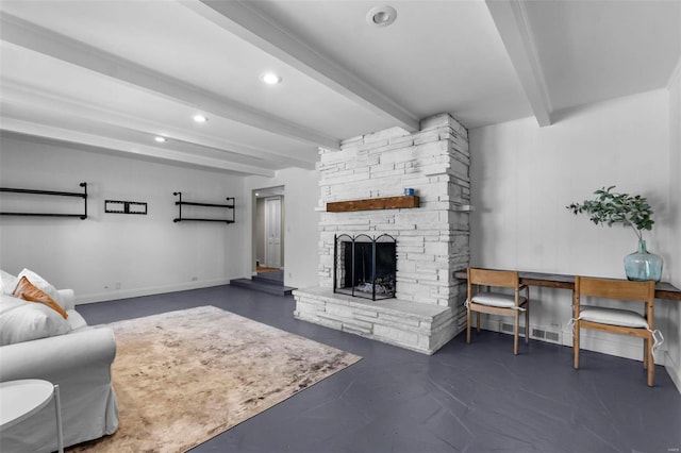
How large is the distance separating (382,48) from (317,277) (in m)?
4.41

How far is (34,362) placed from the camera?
1665 mm

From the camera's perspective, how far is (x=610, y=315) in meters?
2.68

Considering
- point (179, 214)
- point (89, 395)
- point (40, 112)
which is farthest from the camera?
point (179, 214)

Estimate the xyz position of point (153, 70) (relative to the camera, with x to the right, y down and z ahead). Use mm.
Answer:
(-1509, -1260, 2607)

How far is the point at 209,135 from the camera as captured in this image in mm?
4398

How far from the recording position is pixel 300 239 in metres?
6.38

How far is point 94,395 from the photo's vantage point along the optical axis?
6.22 ft

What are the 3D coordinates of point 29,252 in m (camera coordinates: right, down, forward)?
(-4.69, 0.39, 4.86)

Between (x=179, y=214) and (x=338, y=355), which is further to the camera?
(x=179, y=214)

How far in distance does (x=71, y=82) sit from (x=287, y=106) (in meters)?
1.87

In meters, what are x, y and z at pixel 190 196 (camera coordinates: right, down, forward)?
(-3.13, -0.63, 6.75)

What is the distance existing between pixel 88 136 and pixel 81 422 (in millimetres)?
3951

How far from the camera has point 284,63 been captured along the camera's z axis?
244 cm

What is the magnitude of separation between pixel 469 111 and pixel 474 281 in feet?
6.04

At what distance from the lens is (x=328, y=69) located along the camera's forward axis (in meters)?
2.46

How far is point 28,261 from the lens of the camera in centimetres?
485

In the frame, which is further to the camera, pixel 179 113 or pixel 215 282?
pixel 215 282

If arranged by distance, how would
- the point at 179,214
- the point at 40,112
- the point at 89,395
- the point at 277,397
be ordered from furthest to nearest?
the point at 179,214 > the point at 40,112 > the point at 277,397 > the point at 89,395

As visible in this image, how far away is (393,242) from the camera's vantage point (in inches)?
162

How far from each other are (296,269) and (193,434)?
445cm

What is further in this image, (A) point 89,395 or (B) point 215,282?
(B) point 215,282

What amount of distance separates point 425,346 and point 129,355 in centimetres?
294
